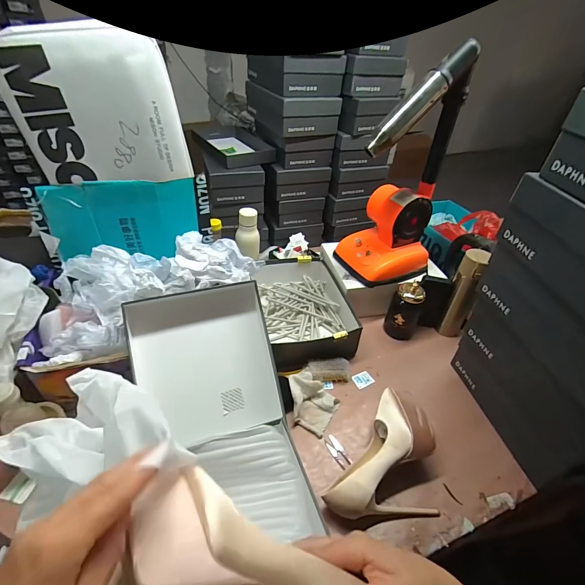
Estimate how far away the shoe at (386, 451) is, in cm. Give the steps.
Edges: (386, 388), (386, 516)
Physical size across the view ≈ 22.1 cm
Size in pixels = 516 − 388 = 128 px
Focal length ≈ 330 px
Depth = focal length × physical size / size in pixels = 330 × 22.1 / 128 = 57.0 cm
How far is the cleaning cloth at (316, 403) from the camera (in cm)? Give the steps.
Edges: (307, 369), (307, 431)
Physical size across the view ≈ 12.9 cm
Size in pixels = 431 − 369 = 62 px
Depth = focal length × physical size / size in pixels = 330 × 12.9 / 62 = 68.7 cm
